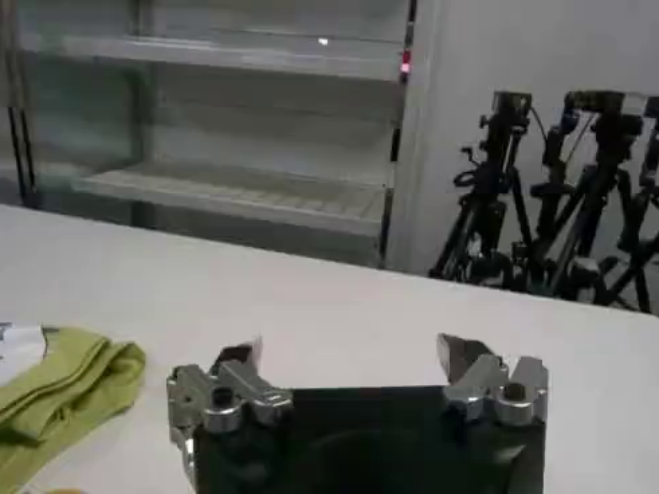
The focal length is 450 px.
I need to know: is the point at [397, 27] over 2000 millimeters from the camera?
nope
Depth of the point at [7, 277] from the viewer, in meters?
approx. 0.540 meters
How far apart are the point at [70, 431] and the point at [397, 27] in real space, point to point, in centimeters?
approx. 131.3 centimeters
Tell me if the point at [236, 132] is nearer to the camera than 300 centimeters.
yep
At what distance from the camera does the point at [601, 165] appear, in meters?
approx. 1.074 meters
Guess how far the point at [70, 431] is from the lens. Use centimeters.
approx. 31.7 centimeters
